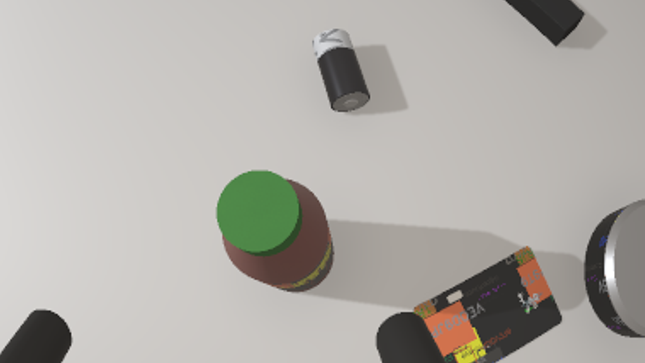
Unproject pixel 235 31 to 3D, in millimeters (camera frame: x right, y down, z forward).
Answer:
(-63, -114, 322)

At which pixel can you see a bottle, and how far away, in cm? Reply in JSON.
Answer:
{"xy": [269, 226], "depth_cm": 15.6}

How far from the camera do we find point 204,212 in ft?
0.925

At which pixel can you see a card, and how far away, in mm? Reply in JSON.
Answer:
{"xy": [491, 314], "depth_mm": 252}

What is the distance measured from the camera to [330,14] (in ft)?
1.051

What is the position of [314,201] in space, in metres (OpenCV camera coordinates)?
(-0.003, 0.008, 0.190)

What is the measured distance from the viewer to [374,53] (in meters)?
0.308

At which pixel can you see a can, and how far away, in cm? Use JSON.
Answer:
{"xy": [642, 270], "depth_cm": 22.0}

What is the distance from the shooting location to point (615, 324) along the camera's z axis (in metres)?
0.228

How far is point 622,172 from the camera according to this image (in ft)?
0.895

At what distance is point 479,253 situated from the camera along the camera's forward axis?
10.39 inches

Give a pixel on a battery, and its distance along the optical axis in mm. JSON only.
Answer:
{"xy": [340, 70], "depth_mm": 276}

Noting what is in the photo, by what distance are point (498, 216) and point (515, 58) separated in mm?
119

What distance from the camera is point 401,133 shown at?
28.9 cm

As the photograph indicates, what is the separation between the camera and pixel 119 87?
31.6 centimetres

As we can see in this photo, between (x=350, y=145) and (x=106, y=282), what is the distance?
7.38 inches

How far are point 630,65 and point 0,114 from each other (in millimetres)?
529
